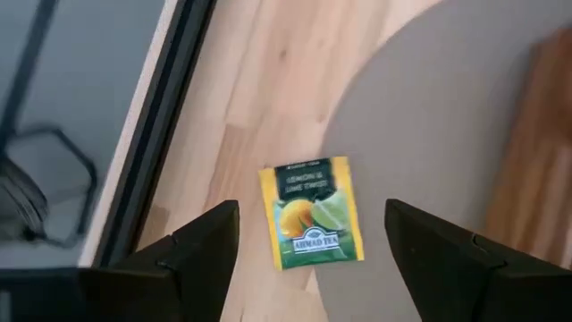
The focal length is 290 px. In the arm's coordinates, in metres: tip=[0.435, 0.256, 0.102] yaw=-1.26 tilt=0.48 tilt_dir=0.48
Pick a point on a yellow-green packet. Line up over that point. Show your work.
Yellow-green packet: pixel (307, 187)
Where the gripper would land: (315, 207)
Gap right in the image: about -0.006 m
Gap up in the image: about 0.014 m
Image right, in the arm's axes = (cos(yaw), sin(yaw)) = (cos(-1.26), sin(-1.26)) = (0.306, -0.952)
Image up, in the arm's axes = (-sin(yaw), cos(yaw)) = (0.952, 0.306)
Move = gap right * image right + gap up * image up = -0.006 * (0.306, -0.952) + 0.014 * (0.952, 0.306) = (0.011, 0.010) m
Target = tip + move = (0.435, 0.256) + (0.011, 0.010) = (0.446, 0.266) m
Distance to move = sqrt(0.011^2 + 0.010^2) = 0.015 m
Lined up before moving (within 0.02 m)? 0.015 < 0.02, so yes
